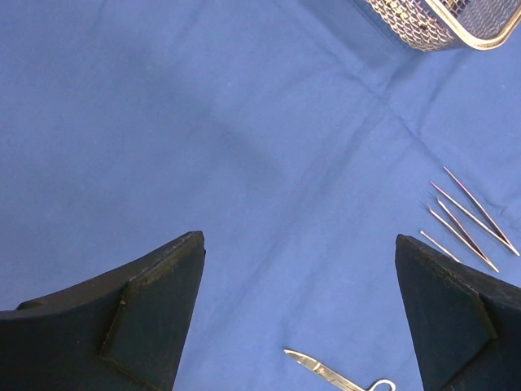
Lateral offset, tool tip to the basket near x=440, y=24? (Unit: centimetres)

right: 8.7 centimetres

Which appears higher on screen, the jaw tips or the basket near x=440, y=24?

the basket near x=440, y=24

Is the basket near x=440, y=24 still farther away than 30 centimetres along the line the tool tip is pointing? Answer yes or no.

no

